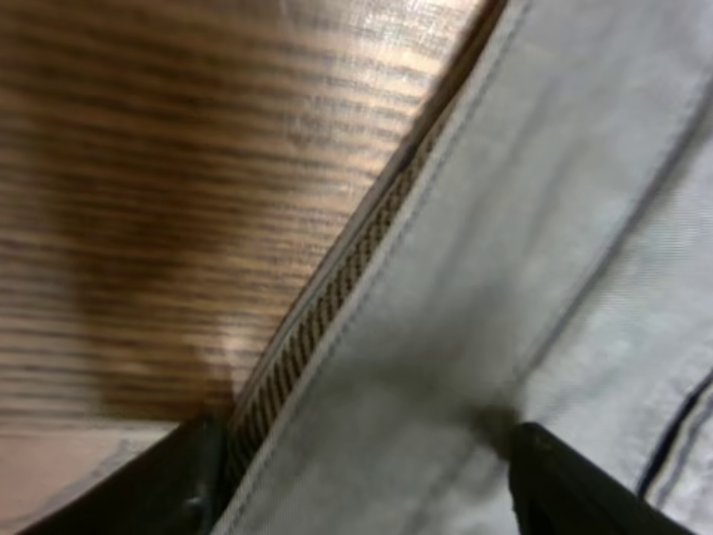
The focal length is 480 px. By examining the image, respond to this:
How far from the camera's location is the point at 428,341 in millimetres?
102

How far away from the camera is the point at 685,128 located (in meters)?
0.096

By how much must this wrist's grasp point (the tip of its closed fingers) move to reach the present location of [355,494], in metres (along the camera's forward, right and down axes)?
(0.019, -0.002, 0.020)

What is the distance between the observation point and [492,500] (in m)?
0.124

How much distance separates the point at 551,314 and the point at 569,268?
0.44 inches

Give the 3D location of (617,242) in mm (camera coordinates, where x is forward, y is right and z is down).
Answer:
(103, 57, -5)

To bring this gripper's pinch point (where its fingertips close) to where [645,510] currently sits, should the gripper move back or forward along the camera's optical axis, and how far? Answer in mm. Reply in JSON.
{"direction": "back", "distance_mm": 36}

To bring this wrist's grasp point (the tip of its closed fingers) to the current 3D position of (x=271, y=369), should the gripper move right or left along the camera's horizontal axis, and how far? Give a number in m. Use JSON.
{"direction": "left", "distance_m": 0.019}

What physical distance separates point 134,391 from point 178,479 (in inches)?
1.12

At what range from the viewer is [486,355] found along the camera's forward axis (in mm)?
107

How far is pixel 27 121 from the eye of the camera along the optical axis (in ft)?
0.250

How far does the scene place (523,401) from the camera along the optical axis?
0.115 metres

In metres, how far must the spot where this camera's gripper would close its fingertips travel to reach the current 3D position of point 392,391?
0.014

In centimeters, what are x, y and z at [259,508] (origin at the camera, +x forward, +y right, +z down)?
(10.7, -2.2, 5.4)

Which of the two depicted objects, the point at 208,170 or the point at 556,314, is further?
the point at 556,314

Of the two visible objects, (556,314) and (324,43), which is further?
(556,314)

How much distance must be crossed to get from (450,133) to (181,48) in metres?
0.047

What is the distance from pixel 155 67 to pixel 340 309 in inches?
2.07

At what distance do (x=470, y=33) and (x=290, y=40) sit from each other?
0.102 ft

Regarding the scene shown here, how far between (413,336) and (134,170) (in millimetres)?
61

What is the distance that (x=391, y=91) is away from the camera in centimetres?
8.4

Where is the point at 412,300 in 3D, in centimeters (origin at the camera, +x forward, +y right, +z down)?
(9.8, 1.1, 0.7)

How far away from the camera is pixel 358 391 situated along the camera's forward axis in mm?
104

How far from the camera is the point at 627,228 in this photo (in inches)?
4.03
